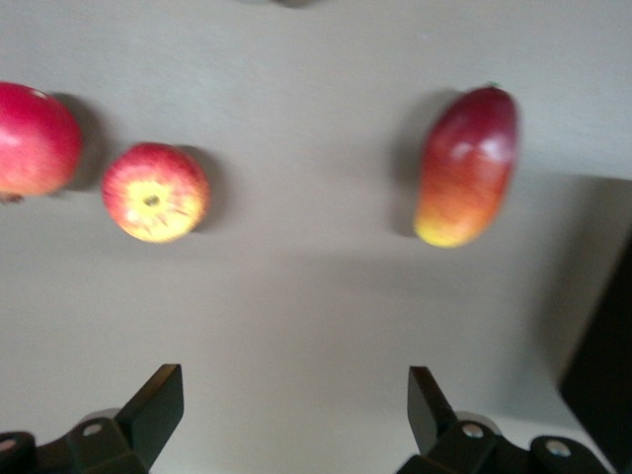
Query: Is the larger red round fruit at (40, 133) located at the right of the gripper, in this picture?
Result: no
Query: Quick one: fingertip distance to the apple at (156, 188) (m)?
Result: 0.177
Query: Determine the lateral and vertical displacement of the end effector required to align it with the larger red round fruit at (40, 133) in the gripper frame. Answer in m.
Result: 0.180 left, then 0.127 up
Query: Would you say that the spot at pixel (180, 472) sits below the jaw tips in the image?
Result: yes
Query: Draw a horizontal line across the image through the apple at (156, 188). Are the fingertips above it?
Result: no
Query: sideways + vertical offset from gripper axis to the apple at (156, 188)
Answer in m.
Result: 0.104 left, then 0.090 up
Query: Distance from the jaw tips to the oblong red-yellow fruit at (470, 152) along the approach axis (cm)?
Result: 11.0
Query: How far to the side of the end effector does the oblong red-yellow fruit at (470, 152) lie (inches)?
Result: 4.5 right
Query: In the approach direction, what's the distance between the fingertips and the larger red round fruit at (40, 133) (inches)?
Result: 4.2
